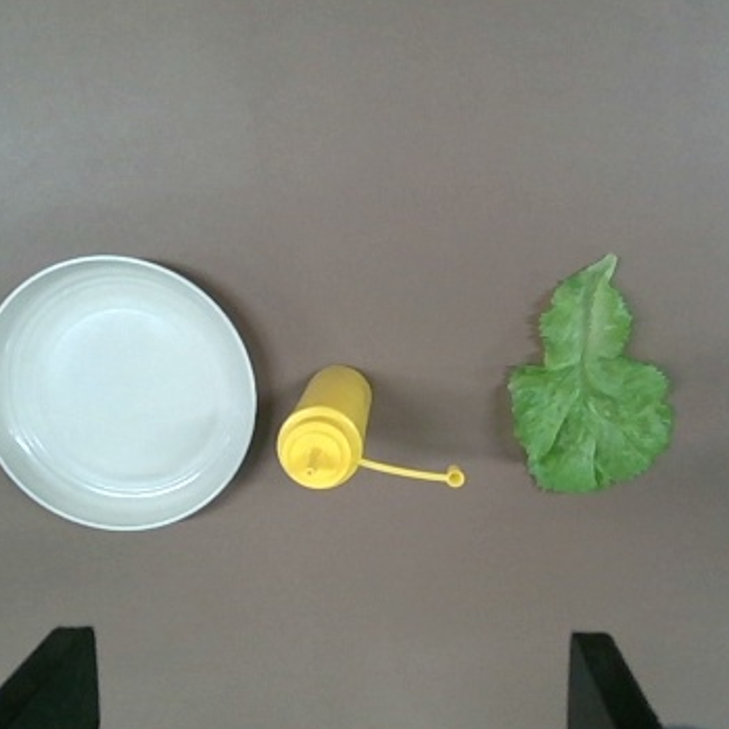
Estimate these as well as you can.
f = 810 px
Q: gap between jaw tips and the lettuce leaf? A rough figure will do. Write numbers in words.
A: Four hundred thirty-five millimetres.
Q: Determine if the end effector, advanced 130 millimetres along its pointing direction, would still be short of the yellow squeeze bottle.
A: Yes.
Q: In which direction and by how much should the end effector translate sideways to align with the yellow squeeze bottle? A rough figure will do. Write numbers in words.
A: Left: twenty-six millimetres.
